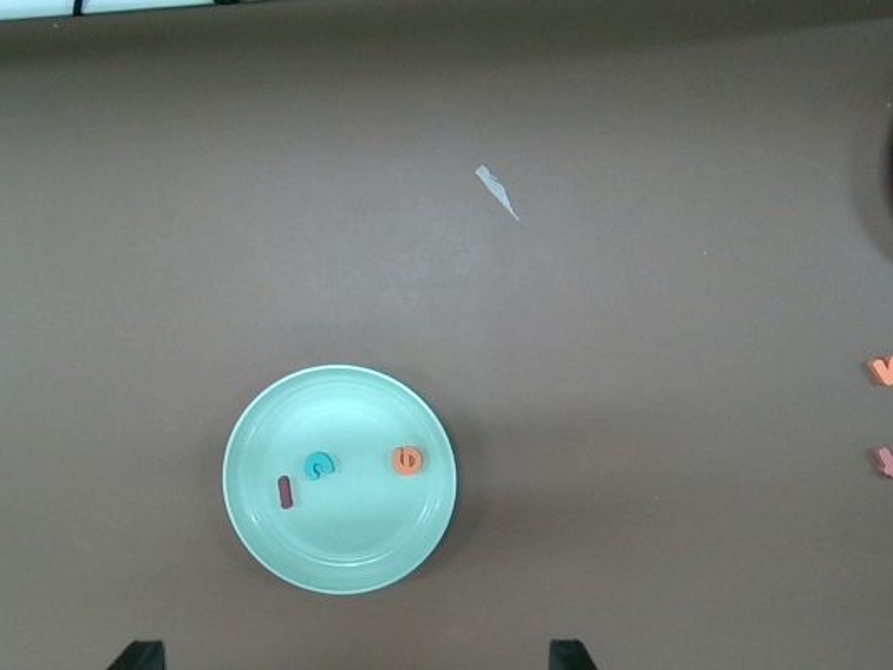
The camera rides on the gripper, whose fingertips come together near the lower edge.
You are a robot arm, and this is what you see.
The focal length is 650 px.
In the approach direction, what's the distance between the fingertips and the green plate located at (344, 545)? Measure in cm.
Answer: ~40.5 cm.
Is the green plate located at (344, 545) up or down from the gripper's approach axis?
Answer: Down.
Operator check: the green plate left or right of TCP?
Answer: Left.
